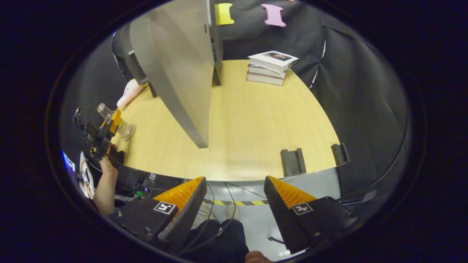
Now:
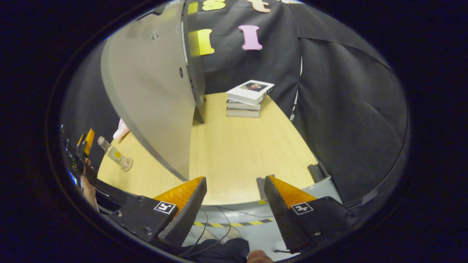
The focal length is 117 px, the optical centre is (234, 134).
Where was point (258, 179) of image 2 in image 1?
[283, 151]
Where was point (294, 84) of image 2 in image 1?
[315, 63]
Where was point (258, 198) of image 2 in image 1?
[280, 175]
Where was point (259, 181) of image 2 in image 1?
[284, 154]
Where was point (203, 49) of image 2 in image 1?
[223, 20]
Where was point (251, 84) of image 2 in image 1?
[274, 54]
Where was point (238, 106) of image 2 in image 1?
[260, 71]
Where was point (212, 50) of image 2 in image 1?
[232, 21]
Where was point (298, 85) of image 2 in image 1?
[319, 66]
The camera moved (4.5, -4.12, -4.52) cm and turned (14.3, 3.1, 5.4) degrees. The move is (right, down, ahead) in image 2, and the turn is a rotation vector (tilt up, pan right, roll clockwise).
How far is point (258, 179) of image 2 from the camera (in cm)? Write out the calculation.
Same point in image 1: (283, 151)
Lens distortion: too large to triangulate
Estimated depth ~ 31.0 cm
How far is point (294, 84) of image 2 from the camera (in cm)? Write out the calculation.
Same point in image 1: (315, 63)
Lens distortion: too large to triangulate
Estimated depth ~ 83.6 cm
